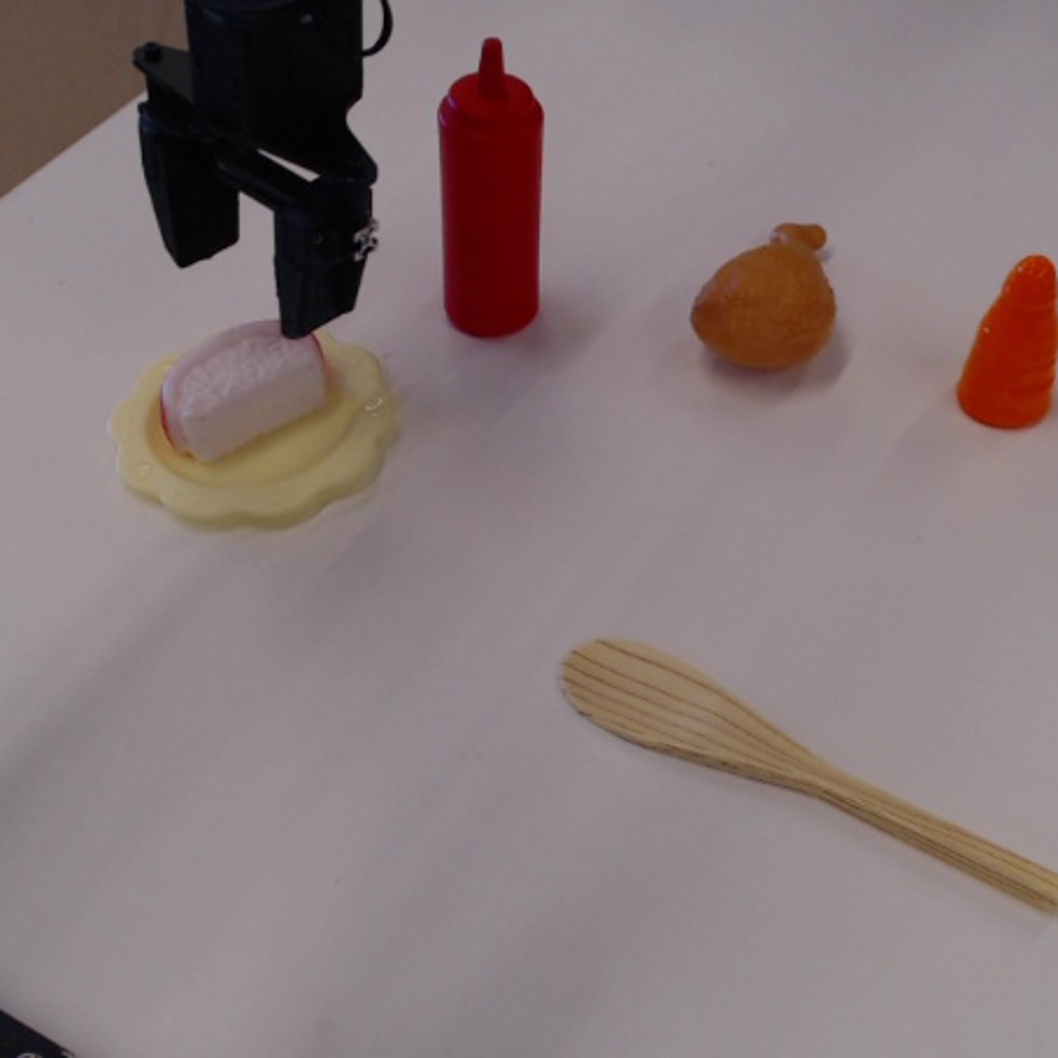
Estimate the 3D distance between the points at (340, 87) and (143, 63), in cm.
6.4
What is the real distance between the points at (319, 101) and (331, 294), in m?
0.060
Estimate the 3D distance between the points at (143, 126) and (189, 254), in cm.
4.8
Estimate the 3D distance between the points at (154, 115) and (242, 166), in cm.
3.7
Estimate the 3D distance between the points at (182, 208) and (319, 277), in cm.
5.9
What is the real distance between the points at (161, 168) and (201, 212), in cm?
2.5
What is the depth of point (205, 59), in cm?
41.3
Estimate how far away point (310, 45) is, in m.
0.417
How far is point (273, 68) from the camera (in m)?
0.410
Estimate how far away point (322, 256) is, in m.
0.430
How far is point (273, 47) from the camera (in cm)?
40.6
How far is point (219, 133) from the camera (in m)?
0.423
